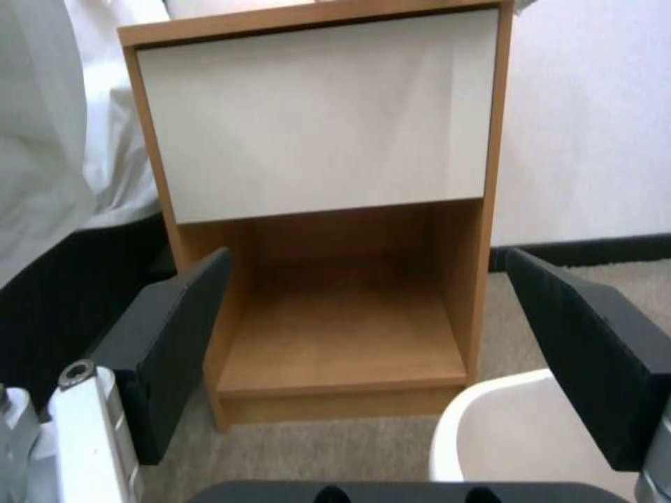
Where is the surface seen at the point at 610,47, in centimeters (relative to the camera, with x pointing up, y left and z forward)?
(28.3, -50.3, 61.7)

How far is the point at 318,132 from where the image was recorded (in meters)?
0.361

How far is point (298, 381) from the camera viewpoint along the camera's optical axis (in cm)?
51.2

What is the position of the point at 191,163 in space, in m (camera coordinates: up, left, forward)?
(0.075, 0.163, 0.380)

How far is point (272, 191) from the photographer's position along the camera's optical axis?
0.388 meters

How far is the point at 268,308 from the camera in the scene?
64.1cm

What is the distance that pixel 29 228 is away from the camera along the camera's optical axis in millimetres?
243

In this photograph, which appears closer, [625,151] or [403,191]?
[403,191]

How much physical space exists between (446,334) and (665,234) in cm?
58.0

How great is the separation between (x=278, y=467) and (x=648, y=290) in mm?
784

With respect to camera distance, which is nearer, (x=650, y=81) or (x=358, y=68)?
(x=358, y=68)

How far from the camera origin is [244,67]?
0.338 m

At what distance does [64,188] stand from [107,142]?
0.160m

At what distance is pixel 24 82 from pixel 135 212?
0.246 m

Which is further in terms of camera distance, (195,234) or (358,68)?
(195,234)

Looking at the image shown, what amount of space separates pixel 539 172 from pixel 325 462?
0.602m

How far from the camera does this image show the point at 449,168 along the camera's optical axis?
371 millimetres

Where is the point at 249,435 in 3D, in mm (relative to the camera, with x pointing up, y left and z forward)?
(-209, 133, 518)

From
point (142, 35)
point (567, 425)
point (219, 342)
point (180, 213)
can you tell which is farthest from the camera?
point (219, 342)

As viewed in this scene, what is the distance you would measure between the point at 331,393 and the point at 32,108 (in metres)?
0.418

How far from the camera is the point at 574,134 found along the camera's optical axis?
0.673 metres

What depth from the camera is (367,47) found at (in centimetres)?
32.7

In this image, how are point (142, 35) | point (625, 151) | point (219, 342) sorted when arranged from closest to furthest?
point (142, 35), point (219, 342), point (625, 151)
